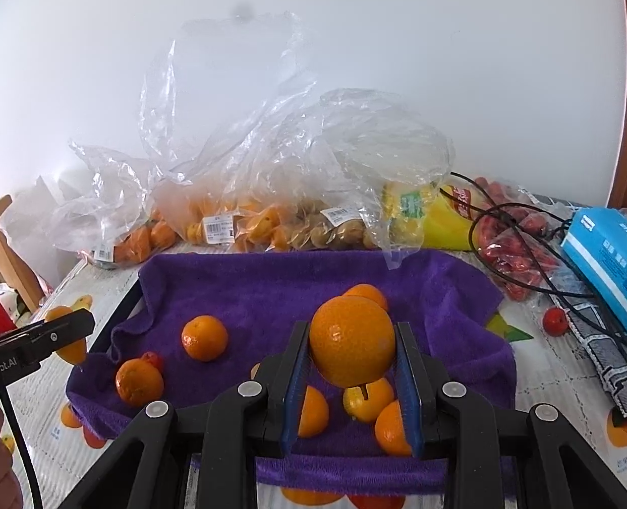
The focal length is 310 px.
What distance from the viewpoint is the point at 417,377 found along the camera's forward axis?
7.8 cm

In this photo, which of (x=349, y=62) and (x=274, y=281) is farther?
(x=349, y=62)

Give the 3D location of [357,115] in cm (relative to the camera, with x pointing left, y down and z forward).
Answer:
(-2.5, -8.6, 17.7)

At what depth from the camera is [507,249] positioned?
27.4 centimetres

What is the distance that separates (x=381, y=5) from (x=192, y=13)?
27.4 centimetres

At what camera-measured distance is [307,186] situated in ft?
1.118

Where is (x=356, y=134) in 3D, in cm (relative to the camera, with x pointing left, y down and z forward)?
(-2.6, -7.7, 18.7)

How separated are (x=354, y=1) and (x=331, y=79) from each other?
11.9 cm

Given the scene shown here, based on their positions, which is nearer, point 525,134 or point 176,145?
point 176,145

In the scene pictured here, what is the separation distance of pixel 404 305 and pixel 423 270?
3.9 centimetres

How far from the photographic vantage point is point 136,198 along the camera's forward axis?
11.75 inches

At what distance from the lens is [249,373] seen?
0.240 meters

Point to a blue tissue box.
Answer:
(624, 272)

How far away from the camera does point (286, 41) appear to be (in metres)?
0.268

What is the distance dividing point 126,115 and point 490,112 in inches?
23.33

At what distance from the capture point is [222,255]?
1.081ft

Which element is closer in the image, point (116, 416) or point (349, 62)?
point (116, 416)

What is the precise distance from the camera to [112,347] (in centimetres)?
25.2

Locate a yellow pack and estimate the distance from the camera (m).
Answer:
(422, 211), 0.327 m
